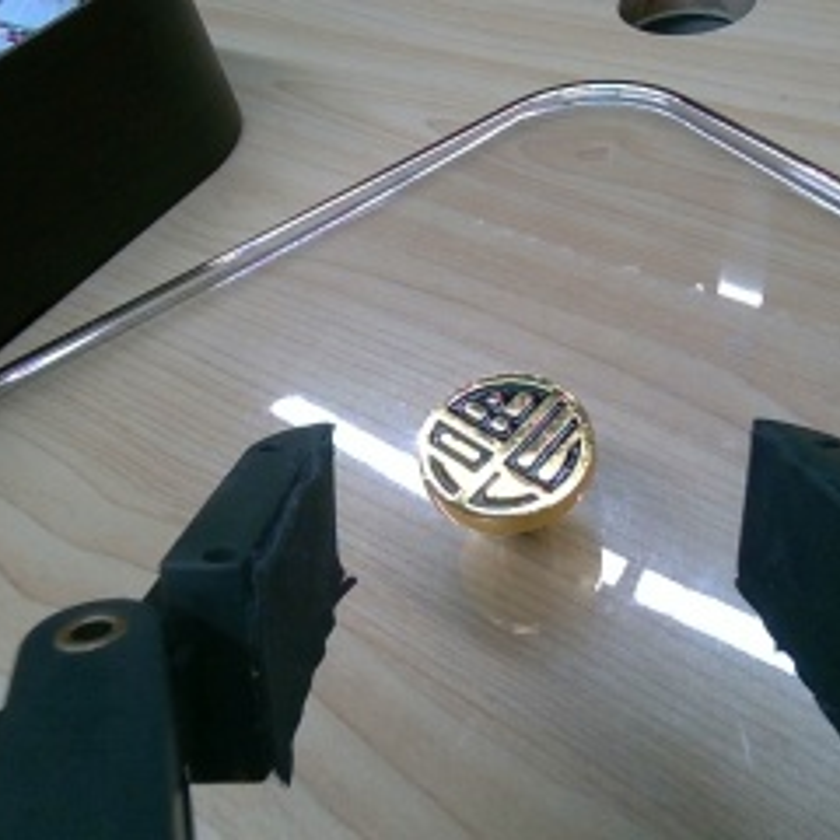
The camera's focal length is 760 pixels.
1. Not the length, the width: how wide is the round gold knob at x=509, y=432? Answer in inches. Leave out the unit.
1.2
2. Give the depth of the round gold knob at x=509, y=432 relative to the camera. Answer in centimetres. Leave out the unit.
14.2
